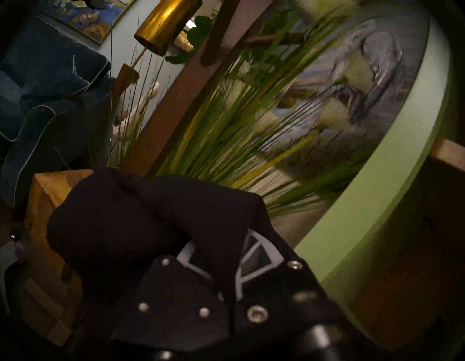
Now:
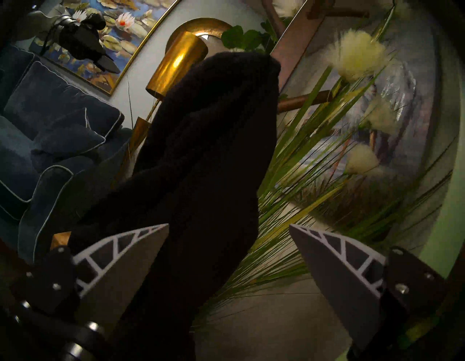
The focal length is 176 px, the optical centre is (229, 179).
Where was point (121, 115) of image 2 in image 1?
[107, 62]
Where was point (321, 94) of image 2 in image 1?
[292, 36]
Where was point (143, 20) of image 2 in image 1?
out of view
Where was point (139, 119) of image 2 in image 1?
[124, 65]
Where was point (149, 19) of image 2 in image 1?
out of view
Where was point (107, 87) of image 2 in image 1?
[97, 37]
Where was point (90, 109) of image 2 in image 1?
[78, 56]
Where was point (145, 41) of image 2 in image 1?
out of view
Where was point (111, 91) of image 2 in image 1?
[101, 40]
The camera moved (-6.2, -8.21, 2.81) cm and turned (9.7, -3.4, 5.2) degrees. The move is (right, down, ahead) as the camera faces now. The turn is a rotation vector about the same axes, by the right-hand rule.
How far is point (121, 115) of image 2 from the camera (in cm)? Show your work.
Match in image 1: (107, 62)
Lens distortion: too large to triangulate
Depth ≈ 117.1 cm
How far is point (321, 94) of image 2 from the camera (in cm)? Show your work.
Match in image 1: (292, 36)
Lens distortion: too large to triangulate
Depth ≈ 33.7 cm
